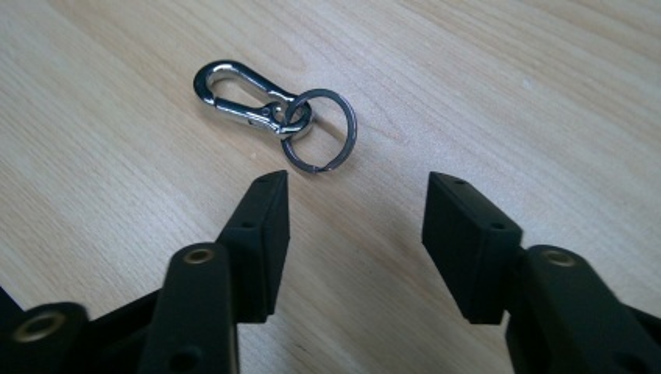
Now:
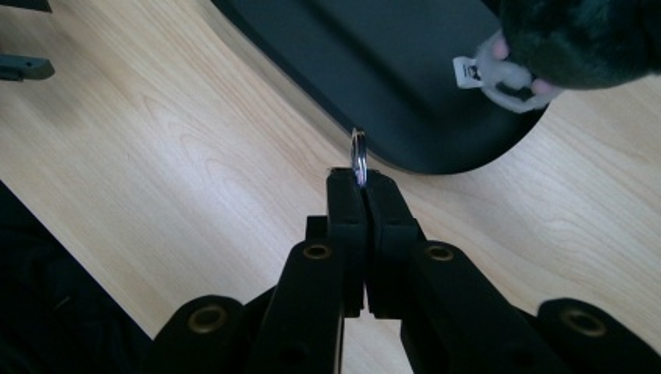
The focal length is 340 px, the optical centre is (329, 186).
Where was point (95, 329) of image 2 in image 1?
out of view
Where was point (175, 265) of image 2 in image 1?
[33, 93]
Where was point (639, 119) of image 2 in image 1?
out of view
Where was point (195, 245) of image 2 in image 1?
[77, 54]
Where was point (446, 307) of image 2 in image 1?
on the gripper
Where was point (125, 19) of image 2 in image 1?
out of view
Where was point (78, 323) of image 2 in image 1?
out of view
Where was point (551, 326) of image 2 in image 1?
on the gripper
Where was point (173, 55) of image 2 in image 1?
out of view
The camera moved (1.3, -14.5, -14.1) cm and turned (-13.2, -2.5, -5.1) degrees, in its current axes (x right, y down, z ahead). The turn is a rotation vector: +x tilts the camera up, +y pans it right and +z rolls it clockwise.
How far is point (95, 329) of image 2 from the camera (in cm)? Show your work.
Same point in image 1: out of view, so can't triangulate
Depth ≈ 33.9 cm
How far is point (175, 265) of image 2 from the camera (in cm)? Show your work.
Same point in image 1: (33, 93)
Lens distortion: small
Corrected for the turn = (33, 93) rotated by (13.2, 2.5, 5.1) degrees = (43, -21)
Parallax in y = -21 − 265 = -286 px
Pixels from centre = -21 − 186 = -207 px
Depth = (focal length × move down − pixels from centre × move ahead) / parallax = (340 × (-14.5) − (-207) × (-14.1)) / (-286) = (-4930 − 2918.7) / (-286) = -7848.7 / (-286) = 27.4 cm
